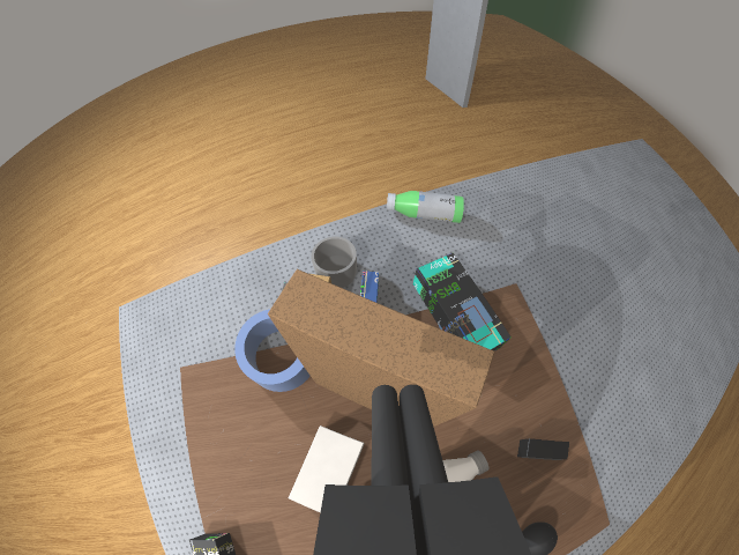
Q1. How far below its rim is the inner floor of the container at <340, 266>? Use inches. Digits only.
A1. 1.7

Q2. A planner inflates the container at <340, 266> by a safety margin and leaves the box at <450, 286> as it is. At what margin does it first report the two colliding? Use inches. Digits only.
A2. 3.4

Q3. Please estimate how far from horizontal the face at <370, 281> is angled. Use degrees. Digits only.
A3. 0

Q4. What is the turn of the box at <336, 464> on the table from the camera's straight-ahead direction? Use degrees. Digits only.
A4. 21

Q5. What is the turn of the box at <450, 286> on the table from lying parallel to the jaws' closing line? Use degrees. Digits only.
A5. 64

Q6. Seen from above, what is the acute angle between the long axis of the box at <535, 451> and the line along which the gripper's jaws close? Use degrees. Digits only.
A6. 14

